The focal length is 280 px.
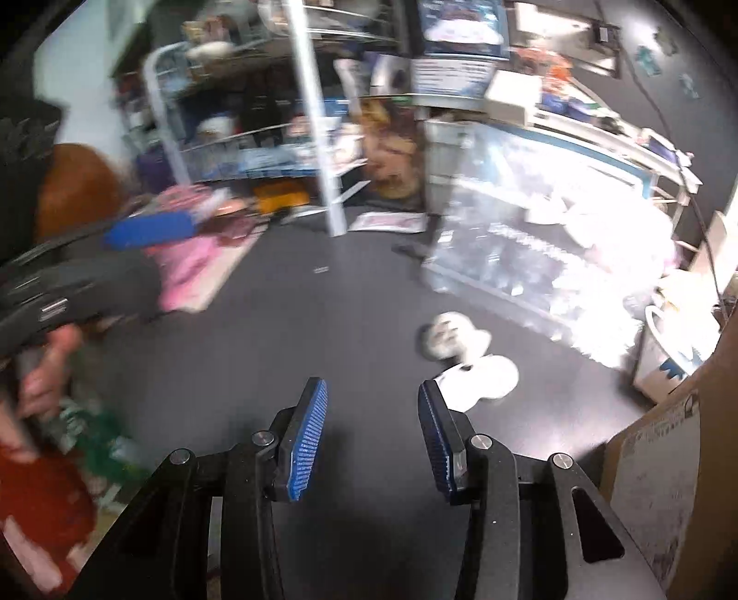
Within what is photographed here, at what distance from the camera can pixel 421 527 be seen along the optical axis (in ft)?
0.393

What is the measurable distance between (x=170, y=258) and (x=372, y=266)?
9.79 inches

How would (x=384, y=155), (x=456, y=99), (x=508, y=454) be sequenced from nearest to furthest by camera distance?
(x=508, y=454)
(x=456, y=99)
(x=384, y=155)

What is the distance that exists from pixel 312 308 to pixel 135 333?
0.741 ft

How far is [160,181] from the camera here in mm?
446

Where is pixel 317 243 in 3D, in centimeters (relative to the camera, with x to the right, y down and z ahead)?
(-5.7, -8.1, 31.1)

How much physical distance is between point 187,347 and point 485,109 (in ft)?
1.173

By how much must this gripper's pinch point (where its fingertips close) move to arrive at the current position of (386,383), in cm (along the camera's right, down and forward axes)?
(1.1, 0.9, 5.5)

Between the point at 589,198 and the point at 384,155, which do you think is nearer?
the point at 589,198

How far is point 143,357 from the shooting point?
0.224 m

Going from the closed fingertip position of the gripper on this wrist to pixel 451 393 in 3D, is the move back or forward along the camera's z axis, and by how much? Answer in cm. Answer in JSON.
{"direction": "forward", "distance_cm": 3.5}

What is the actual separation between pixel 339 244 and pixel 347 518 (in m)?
0.260

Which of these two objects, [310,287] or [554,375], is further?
[310,287]

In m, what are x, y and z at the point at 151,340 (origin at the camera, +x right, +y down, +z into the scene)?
(-0.231, 0.028, 0.238)

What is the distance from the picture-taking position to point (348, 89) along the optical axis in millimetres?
279

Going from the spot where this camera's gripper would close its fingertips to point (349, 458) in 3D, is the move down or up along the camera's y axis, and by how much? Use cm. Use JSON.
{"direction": "down", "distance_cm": 4.9}

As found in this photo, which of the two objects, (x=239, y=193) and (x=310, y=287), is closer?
(x=310, y=287)

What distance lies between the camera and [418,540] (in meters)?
0.114

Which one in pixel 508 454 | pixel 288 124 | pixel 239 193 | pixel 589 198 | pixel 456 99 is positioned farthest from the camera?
pixel 239 193

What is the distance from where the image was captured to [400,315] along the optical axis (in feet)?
0.738

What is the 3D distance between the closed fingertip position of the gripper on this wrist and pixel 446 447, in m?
0.059

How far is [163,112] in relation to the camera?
0.986ft

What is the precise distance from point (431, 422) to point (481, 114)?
0.922ft

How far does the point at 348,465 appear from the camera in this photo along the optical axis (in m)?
0.150

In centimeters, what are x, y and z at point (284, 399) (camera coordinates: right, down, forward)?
(-5.8, 5.9, 18.4)

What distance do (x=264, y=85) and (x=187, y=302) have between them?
0.893ft

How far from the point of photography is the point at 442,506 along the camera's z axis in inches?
4.99
